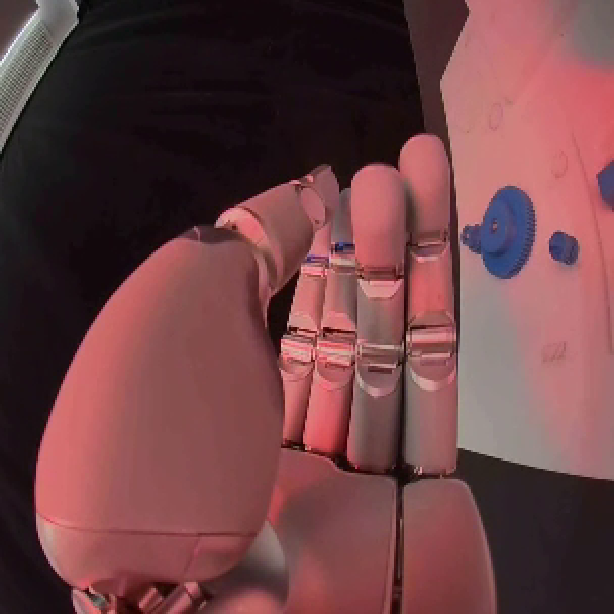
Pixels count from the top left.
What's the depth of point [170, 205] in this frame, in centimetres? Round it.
62
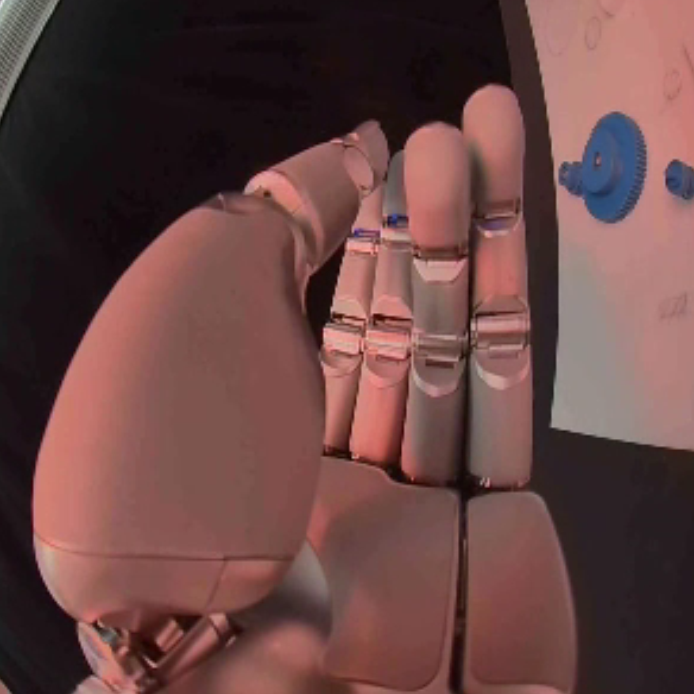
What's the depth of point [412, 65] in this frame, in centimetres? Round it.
62
